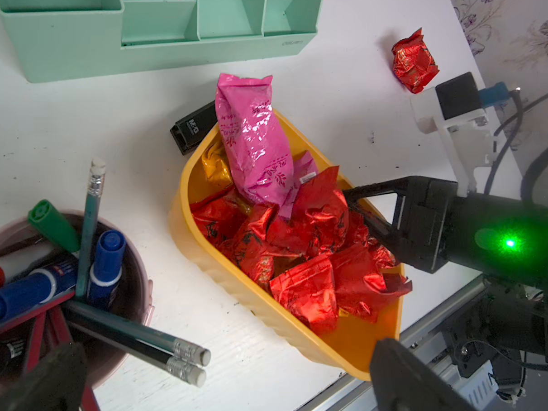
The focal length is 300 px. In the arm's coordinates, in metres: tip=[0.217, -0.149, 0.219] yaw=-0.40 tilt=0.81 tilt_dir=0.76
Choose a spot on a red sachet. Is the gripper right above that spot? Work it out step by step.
Red sachet: pixel (303, 288)
Where the gripper would land: (143, 297)
Error right in the image ≈ 0.117 m
Error up in the image ≈ 0.008 m
Image right, in the arm's axes = (cos(yaw), sin(yaw)) = (cos(-0.40), sin(-0.40)) = (0.921, -0.389)
Image up, in the arm's axes = (-sin(yaw), cos(yaw)) = (0.389, 0.921)
Move = error right × image right + error up × image up = 0.117 × (0.921, -0.389) + 0.008 × (0.389, 0.921) = (0.111, -0.038) m
Target = tip + move = (0.217, -0.149) + (0.111, -0.038) = (0.328, -0.187) m
Distance to move = √(0.111² + (-0.038)²) = 0.117 m
Lined up (within 0.02 m)? 0.117 ≥ 0.02, so no
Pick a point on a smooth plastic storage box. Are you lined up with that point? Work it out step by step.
Smooth plastic storage box: pixel (364, 333)
Where the gripper would land: (143, 297)
Error right in the image ≈ 0.184 m
Error up in the image ≈ -0.031 m
Image right, in the arm's axes = (cos(yaw), sin(yaw)) = (cos(-0.40), sin(-0.40)) = (0.921, -0.389)
Image up, in the arm's axes = (-sin(yaw), cos(yaw)) = (0.389, 0.921)
Move = error right × image right + error up × image up = 0.184 × (0.921, -0.389) + (-0.031) × (0.389, 0.921) = (0.157, -0.100) m
Target = tip + move = (0.217, -0.149) + (0.157, -0.100) = (0.374, -0.249) m
Distance to move = √(0.157² + (-0.100)²) = 0.186 m
Lined up (within 0.02 m)? 0.186 ≥ 0.02, so no
